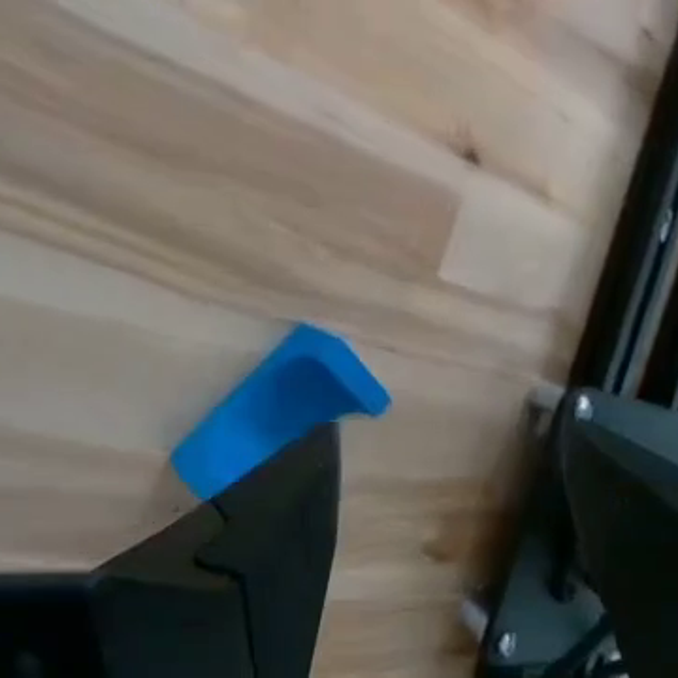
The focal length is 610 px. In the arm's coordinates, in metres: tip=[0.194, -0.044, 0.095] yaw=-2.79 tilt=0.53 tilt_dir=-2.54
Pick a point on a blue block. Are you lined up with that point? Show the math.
Blue block: pixel (311, 385)
Spot straight below the gripper: (265, 327)
Offset right in the image ≈ 0.012 m
Offset up in the image ≈ -0.019 m
Image right, in the arm's axes = (cos(yaw), sin(yaw)) = (cos(-2.79), sin(-2.79)) = (-0.939, -0.344)
Image up, in the arm's axes = (-sin(yaw), cos(yaw)) = (0.344, -0.939)
Move = offset right × image right + offset up × image up = 0.012 × (-0.939, -0.344) + (-0.019) × (0.344, -0.939) = (-0.018, 0.014) m
Target = tip + move = (0.194, -0.044) + (-0.018, 0.014) = (0.176, -0.030) m
Length of the move = √((-0.018)² + 0.014²) = 0.023 m
Lined up (within 0.02 m)? 0.023 ≥ 0.02, so no
